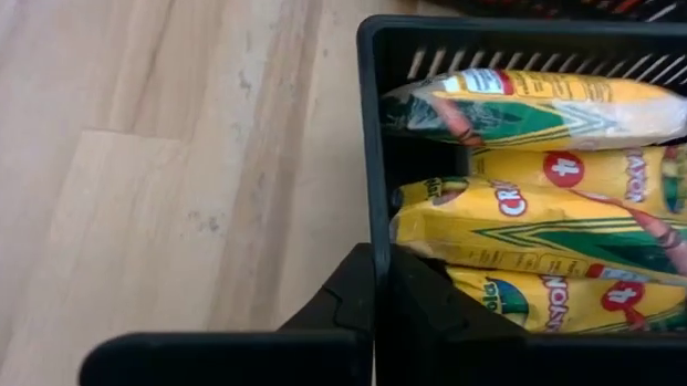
What's the range from the camera to the spot at 3,167? Roughly is fine. Tell me briefly. -> Approximately 15 centimetres.
What's the range from the camera to the spot at 538,132? Roughly is fine. Tell me briefly. -> Approximately 11 centimetres.
What's the range from the camera to the spot at 183,103? Roughly is fine. Tell me briefly. -> Approximately 16 centimetres.
What's the range from the camera to the spot at 639,178? Roughly is fine. Tell me briefly. -> Approximately 12 centimetres.
What's the range from the camera to the spot at 663,219? Roughly is fine. Tell me briefly. -> Approximately 11 centimetres.
What's the range from the camera to the spot at 670,56? Roughly is fine. Tell me briefly. -> Approximately 12 centimetres.
what is distance of the spot at 189,42 to the camera
Roughly is fine. Tell me briefly. -> Looks like 17 centimetres.
What is the Euclidean distance between the spot at 183,103 and the spot at 538,132? Roughly is fine. Tell me briefly. -> I get 14 centimetres.
